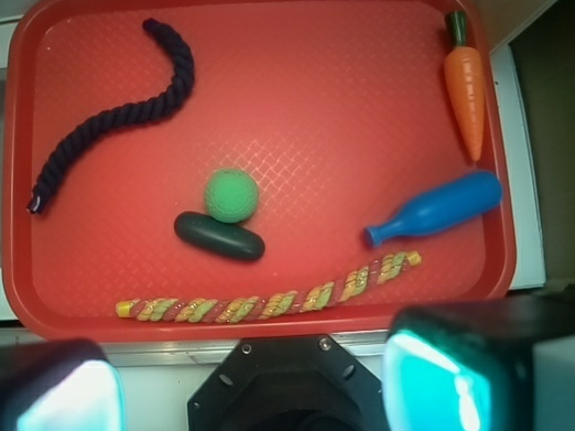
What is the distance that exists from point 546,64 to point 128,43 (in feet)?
1.175

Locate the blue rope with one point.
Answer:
(119, 112)

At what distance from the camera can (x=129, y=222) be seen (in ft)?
0.918

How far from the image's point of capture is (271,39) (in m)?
0.316

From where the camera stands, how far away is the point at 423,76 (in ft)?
1.076

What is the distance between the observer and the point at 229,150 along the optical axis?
11.73 inches

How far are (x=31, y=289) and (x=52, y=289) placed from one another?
16 mm

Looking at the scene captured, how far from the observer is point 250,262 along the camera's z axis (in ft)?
0.940

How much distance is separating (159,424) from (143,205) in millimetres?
173

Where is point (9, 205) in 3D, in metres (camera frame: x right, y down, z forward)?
(-0.215, -0.009, 0.257)

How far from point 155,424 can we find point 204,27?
33.0cm

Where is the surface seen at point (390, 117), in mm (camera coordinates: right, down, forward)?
(88, -84, 319)

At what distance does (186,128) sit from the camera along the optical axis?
0.971 ft

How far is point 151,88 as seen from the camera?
0.297 metres

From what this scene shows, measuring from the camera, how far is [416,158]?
1.040 feet
